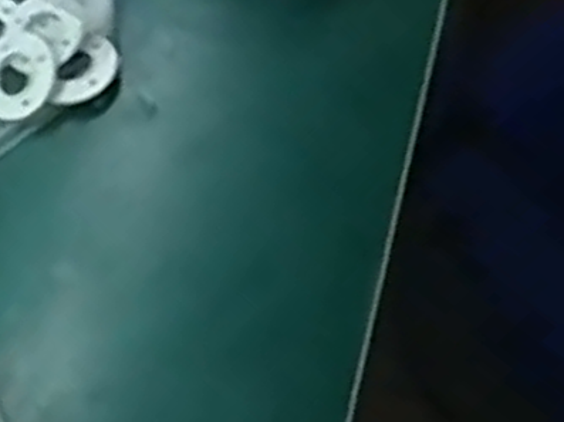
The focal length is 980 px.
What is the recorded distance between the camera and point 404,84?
500 millimetres

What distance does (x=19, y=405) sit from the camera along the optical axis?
423 mm

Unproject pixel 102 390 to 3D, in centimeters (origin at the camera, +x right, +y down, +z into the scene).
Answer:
(-7.9, 7.9, 43.3)

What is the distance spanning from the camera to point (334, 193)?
1.562ft

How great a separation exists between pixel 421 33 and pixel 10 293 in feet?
0.800

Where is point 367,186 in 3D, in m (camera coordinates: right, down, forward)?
(0.041, -0.012, 0.479)

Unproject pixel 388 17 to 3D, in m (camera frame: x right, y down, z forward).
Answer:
(0.055, -0.100, 0.510)

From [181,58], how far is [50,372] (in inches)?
6.70

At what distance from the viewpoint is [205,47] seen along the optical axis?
0.498 m

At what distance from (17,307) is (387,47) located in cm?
22.5

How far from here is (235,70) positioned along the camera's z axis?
19.64 inches

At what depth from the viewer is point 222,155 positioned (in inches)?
18.95

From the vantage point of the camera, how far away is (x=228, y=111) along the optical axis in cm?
49.0

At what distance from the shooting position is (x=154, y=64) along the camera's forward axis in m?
0.494

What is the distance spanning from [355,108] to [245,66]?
0.197ft

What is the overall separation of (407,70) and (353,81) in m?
0.028

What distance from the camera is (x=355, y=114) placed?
19.51 inches
